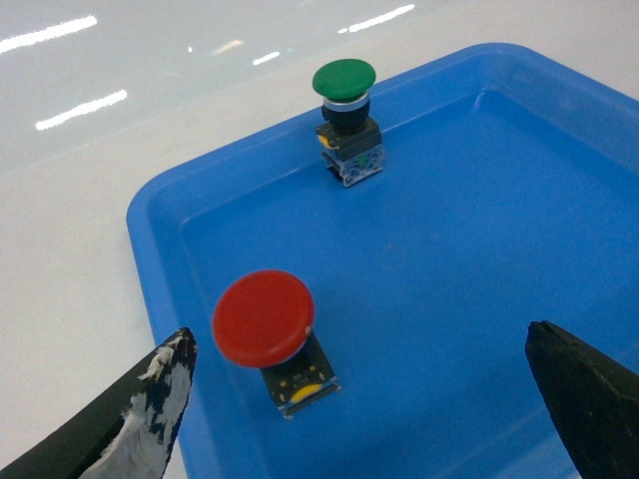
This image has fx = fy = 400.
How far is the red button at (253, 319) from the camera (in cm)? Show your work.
Physical span ≈ 3.7 cm
Edge pixels: (213, 319), (313, 319)
Span in pixels = 313 - 213 = 100 px
Depth = focal length × physical span / span in pixels = 400 × 3.7 / 100 = 14.8 cm
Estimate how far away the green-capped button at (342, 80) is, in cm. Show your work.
Physical span ≈ 3.6 cm
Edge pixels: (313, 80), (374, 80)
Span in pixels = 374 - 313 = 61 px
Depth = focal length × physical span / span in pixels = 400 × 3.6 / 61 = 23.6 cm
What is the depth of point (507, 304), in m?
0.22
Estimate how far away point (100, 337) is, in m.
0.24
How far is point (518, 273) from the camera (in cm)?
22.8
